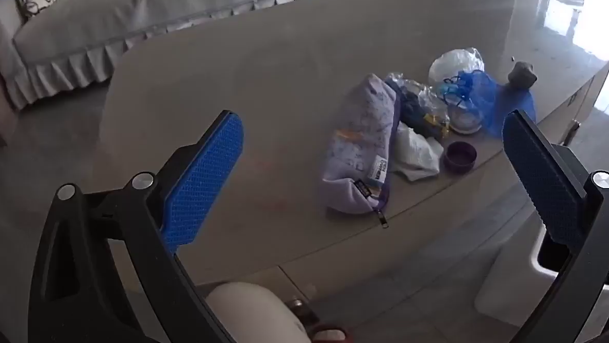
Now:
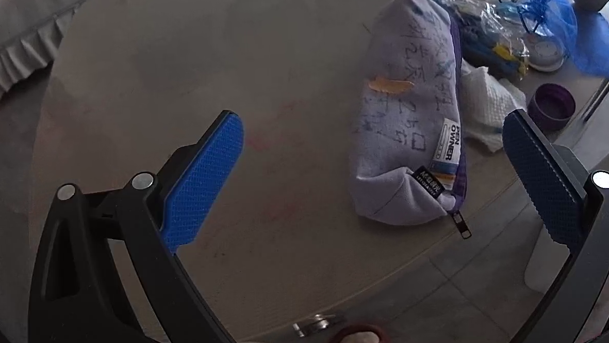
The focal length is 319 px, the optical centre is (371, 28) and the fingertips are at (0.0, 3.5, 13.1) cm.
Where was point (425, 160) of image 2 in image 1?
[362, 176]
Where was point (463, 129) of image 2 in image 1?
[391, 164]
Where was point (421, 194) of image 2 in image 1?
[357, 194]
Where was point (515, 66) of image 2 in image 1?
[438, 129]
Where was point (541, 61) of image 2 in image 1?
[461, 126]
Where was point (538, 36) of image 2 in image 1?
[461, 109]
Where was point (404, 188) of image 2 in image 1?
[347, 188]
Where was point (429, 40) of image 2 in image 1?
[377, 110]
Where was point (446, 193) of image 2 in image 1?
[373, 197]
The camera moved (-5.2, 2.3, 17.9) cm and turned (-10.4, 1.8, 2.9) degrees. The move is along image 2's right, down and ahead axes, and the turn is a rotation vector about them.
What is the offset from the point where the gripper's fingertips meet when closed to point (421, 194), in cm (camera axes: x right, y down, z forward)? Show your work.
Same point in image 1: (357, 194)
Lens distortion: too large to triangulate
Estimated depth ≈ 17.9 cm
Right of the camera ≈ 3.1 cm
Down from the camera ≈ 10.4 cm
From the fingertips = (right, down, depth) - fingertips = (3.1, 10.4, 17.9) - (0.0, 3.5, 13.1) = (3.1, 6.9, 4.8) cm
If I closed now, would that point be between the fingertips? no
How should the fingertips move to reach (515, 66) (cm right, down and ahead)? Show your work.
Same point in image 1: (438, 129)
Lens distortion: too large to triangulate
Estimated depth ≈ 29.4 cm
Right of the camera ≈ 14.4 cm
Down from the camera ≈ 3.8 cm
From the fingertips = (right, down, depth) - fingertips = (14.4, 3.8, 29.4) - (0.0, 3.5, 13.1) = (14.4, 0.3, 16.3) cm
If I closed now, would that point be between the fingertips? no
